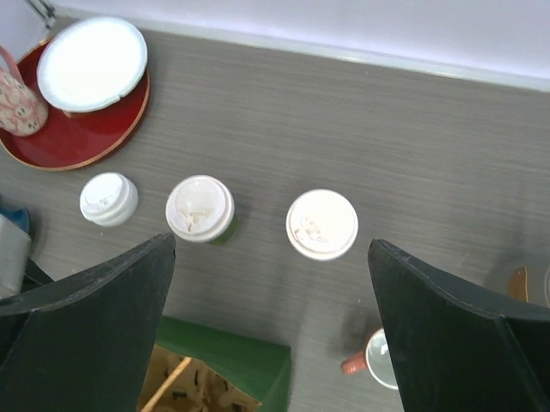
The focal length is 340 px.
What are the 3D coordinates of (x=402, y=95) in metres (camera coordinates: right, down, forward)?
(0.220, -0.192, 0.583)

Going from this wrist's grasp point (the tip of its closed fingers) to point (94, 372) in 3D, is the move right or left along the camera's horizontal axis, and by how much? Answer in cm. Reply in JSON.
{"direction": "left", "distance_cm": 4.4}

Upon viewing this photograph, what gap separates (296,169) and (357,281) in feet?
0.665

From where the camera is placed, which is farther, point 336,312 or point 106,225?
point 106,225

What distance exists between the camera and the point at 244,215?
54.9 cm

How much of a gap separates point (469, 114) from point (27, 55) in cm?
83.1

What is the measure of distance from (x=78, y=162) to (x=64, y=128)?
85mm

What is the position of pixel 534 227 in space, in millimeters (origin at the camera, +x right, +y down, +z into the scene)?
(388, 33, 500)

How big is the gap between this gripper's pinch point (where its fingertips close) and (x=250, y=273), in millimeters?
384

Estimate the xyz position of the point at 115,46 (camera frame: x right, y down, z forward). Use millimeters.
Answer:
(-304, -300, 629)

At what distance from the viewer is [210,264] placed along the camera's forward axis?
531mm

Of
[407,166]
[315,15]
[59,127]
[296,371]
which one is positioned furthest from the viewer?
[59,127]

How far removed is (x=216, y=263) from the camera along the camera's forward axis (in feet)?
1.742

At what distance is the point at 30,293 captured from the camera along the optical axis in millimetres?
84

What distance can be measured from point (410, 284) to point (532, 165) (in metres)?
0.566

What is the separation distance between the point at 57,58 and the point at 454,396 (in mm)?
778

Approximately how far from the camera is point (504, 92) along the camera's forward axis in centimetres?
56.7

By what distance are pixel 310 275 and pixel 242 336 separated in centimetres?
13.4

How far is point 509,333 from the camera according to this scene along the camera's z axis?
0.198 ft

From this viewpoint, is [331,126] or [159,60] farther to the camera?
[159,60]

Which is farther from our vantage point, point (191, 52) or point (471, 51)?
point (191, 52)

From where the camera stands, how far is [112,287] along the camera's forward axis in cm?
9.4

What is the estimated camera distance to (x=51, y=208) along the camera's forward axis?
586 millimetres

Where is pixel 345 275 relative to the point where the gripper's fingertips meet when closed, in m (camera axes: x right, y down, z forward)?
(0.106, 0.088, 0.358)

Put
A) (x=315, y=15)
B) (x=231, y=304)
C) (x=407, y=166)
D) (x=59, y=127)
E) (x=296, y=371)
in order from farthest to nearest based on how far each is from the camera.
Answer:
(x=59, y=127) → (x=315, y=15) → (x=407, y=166) → (x=231, y=304) → (x=296, y=371)

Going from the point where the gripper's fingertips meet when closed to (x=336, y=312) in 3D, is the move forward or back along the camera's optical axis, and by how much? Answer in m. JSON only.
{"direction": "forward", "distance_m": 0.344}

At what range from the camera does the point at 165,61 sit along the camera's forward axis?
65.2 centimetres
